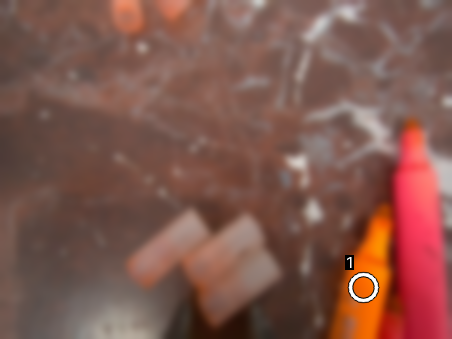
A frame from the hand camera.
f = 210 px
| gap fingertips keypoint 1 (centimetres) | 6.3 |
